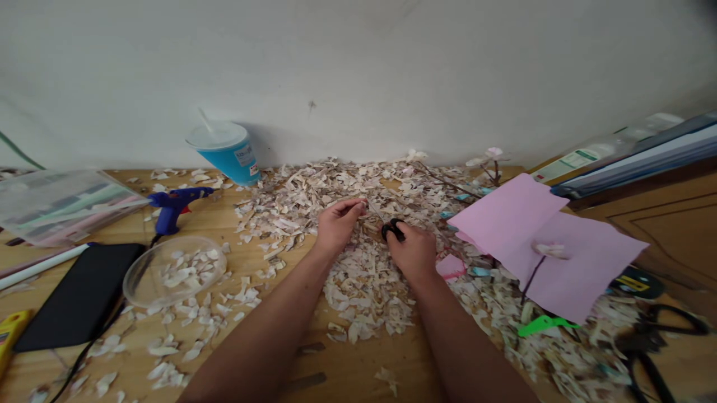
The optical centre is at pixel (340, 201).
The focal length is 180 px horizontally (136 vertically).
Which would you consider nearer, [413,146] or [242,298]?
[242,298]

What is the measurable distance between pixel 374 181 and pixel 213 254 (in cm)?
37.4

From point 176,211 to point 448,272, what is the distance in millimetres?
505

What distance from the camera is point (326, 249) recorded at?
0.274 meters

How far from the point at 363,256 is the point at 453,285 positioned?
16.7 cm

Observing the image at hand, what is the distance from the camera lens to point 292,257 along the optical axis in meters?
0.322

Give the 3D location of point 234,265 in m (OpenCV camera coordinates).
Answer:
(-0.182, 0.147, 0.305)

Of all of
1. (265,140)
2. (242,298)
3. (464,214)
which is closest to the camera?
(242,298)

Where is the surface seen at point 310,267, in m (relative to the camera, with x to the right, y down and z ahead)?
(-0.042, 0.127, 0.258)

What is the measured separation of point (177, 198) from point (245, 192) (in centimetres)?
11.8

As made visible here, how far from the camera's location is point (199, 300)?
0.270 m

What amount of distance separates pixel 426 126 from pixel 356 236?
411 millimetres

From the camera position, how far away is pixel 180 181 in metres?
0.402

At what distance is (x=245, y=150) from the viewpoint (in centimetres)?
31.7

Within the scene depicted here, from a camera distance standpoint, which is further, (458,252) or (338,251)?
(458,252)

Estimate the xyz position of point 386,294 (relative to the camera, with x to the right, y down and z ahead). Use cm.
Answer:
(7.6, 20.3, 29.0)

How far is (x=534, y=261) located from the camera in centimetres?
33.0

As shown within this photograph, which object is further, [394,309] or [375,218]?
[375,218]

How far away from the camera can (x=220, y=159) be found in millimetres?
313

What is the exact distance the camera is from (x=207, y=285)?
280mm

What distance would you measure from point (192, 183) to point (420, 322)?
0.562 m

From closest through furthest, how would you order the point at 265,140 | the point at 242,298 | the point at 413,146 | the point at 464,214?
the point at 242,298 < the point at 464,214 < the point at 265,140 < the point at 413,146

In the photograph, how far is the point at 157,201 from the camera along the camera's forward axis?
0.278 meters
